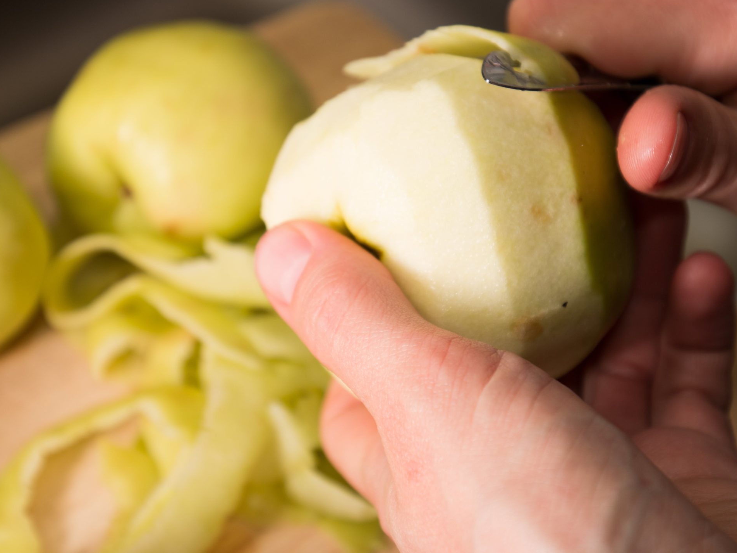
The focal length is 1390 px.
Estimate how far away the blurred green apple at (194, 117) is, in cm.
36.9
